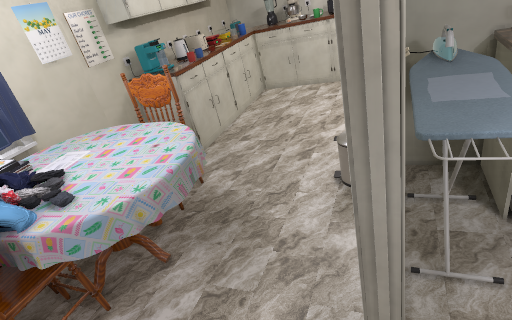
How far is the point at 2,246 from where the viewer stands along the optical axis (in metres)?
1.305

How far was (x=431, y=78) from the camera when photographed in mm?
1428

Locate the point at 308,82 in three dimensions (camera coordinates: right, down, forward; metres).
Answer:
(0.801, -1.183, 4.717)

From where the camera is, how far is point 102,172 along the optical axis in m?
1.652

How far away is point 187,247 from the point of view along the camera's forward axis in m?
2.131

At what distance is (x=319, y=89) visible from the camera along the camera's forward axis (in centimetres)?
441.8

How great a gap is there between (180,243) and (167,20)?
9.390ft

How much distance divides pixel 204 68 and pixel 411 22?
7.193 ft

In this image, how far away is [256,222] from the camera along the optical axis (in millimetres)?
2195

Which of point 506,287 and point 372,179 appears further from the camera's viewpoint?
point 506,287

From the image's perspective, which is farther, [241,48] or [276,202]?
[241,48]

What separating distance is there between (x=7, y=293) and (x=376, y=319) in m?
1.640

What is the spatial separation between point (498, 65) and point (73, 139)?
2.639m

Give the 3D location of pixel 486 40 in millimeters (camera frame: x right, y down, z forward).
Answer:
(1351, -700, 1811)

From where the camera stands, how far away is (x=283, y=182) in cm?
255.9

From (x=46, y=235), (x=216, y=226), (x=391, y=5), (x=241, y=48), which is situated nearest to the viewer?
(x=391, y=5)

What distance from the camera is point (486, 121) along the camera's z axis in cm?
100.0

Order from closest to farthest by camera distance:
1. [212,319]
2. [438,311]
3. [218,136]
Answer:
[438,311] → [212,319] → [218,136]

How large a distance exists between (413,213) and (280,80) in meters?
3.368

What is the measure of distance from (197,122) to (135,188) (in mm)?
1994

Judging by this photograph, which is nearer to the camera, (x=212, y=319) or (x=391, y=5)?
(x=391, y=5)

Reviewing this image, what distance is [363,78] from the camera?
0.700m

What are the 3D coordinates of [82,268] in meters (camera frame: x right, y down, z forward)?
(-1.229, 0.769, 2.190)
